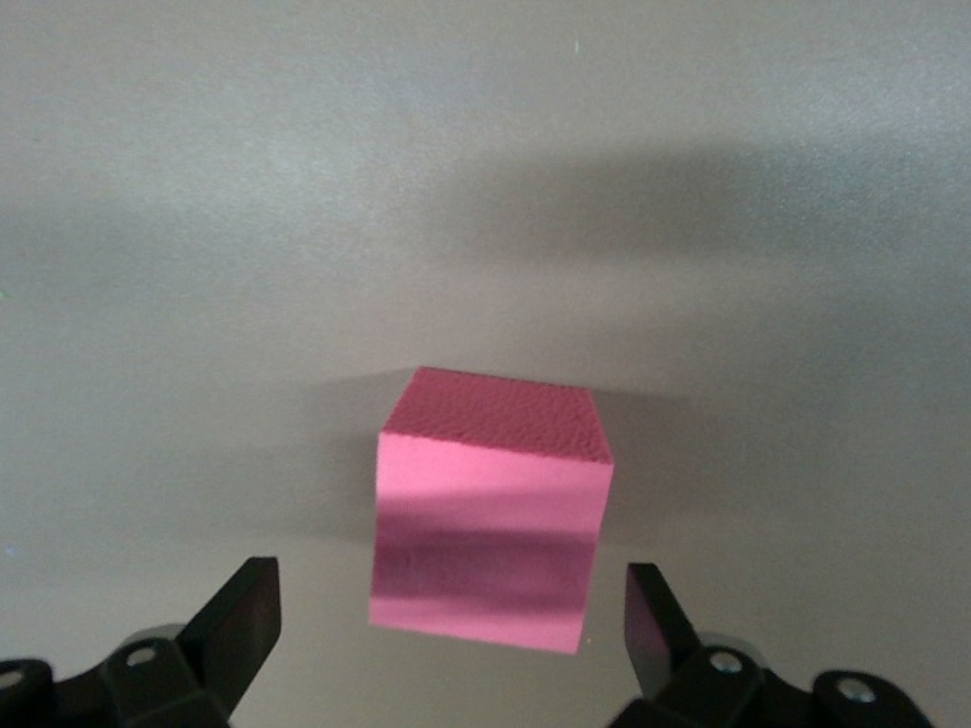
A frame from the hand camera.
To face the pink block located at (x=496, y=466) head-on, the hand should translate 1.2 centimetres to the right and 3.9 centimetres up.
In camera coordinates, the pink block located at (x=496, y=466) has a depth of 14.9 centimetres.
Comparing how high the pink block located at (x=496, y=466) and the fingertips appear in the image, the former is higher.
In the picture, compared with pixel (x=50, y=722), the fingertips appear higher.
